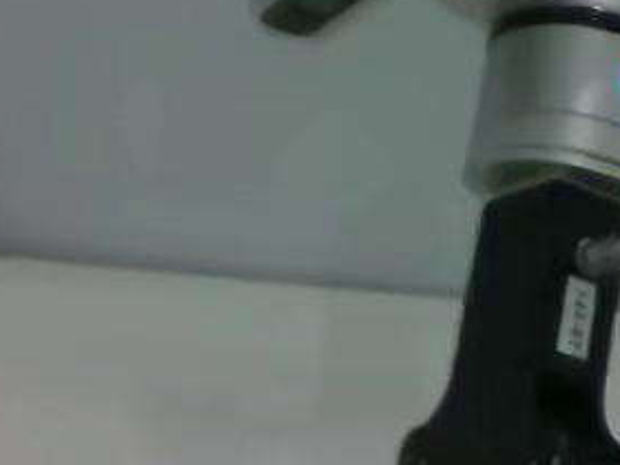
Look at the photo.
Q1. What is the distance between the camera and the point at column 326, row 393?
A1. Somewhere near 75 centimetres.

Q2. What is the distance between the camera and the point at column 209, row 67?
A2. Somewhere near 82 centimetres.

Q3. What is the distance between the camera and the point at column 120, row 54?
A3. Somewhere near 82 centimetres.

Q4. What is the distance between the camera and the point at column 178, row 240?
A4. Somewhere near 87 centimetres.

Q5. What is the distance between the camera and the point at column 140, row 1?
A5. Somewhere near 81 centimetres.

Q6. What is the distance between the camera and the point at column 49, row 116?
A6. Somewhere near 85 centimetres.

